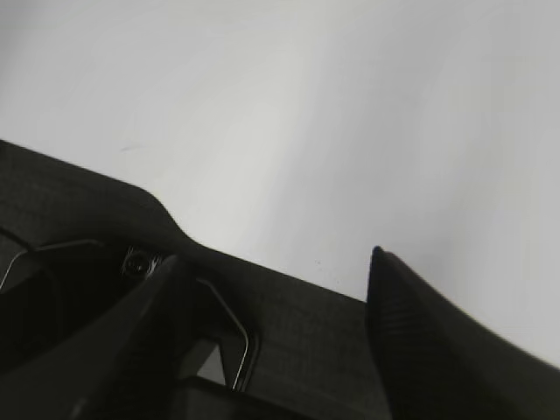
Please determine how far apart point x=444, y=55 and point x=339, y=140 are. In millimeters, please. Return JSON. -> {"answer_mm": 105}
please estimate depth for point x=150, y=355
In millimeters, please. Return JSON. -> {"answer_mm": 89}
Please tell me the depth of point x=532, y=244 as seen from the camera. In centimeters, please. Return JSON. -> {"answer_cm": 31.1}
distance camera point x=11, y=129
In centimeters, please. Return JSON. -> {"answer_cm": 33.0}
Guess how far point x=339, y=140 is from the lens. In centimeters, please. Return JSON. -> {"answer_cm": 32.5}
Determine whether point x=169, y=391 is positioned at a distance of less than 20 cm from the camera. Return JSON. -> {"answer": true}
